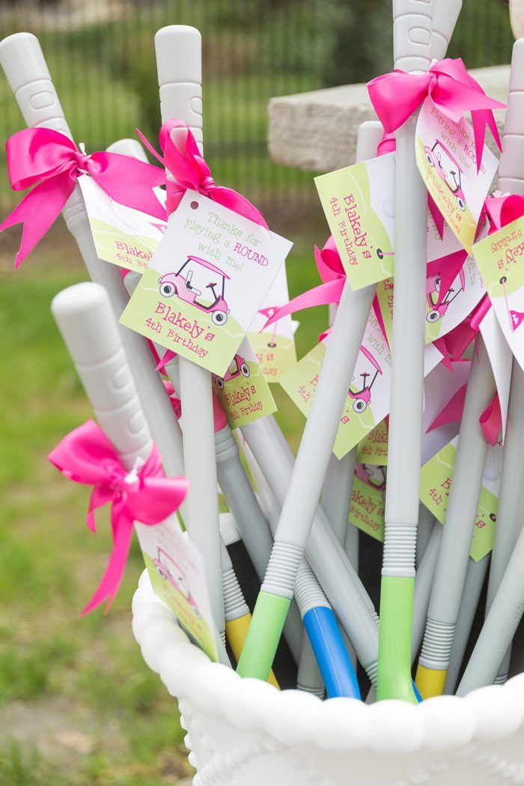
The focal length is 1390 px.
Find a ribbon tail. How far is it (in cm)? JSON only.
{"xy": [113, 563], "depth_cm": 78.0}
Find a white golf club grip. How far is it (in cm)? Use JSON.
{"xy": [103, 367], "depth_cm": 70.9}
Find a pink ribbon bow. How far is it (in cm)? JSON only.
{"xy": [118, 491], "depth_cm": 76.1}
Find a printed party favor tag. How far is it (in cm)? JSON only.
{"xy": [205, 283], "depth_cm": 90.0}
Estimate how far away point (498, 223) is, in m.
0.875
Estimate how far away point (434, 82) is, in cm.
86.9
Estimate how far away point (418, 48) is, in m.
0.877
